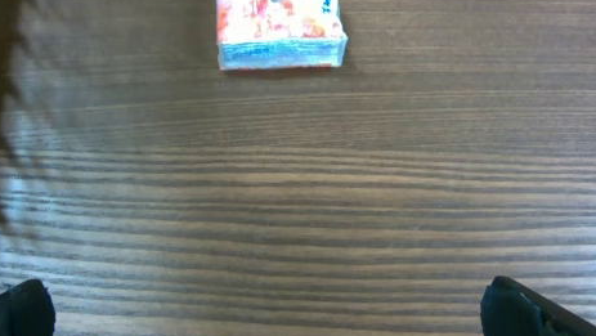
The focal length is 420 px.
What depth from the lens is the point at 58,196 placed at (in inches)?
8.31

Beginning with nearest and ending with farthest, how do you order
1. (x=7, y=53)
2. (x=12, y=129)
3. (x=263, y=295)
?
1. (x=263, y=295)
2. (x=12, y=129)
3. (x=7, y=53)

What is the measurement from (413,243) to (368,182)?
39mm

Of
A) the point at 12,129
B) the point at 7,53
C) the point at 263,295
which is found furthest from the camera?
the point at 7,53

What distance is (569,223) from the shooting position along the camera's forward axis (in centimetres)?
23.3

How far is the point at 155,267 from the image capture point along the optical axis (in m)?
0.202

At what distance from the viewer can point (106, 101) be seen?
0.236 meters

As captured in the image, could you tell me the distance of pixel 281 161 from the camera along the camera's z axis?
0.232 m

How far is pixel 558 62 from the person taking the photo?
0.920 ft

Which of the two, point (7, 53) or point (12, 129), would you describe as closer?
point (12, 129)

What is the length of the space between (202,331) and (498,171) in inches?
7.09

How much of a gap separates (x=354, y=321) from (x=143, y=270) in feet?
0.343

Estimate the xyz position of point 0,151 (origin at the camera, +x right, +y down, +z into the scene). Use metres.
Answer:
(-0.163, -0.009, 0.217)

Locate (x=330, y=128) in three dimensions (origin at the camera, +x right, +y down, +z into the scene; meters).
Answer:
(0.018, -0.023, 0.243)

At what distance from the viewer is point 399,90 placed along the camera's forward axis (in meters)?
0.259

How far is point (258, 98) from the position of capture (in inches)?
9.73

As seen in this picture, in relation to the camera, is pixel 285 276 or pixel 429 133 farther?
pixel 429 133

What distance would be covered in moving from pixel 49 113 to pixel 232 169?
0.112m

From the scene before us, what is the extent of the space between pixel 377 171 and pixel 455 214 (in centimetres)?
4.6

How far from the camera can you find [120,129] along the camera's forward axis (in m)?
0.230

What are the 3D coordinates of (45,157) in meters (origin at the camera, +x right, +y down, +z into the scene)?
(-0.138, -0.006, 0.219)

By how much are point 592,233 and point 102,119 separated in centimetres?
27.6

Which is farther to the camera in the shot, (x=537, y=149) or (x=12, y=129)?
(x=537, y=149)
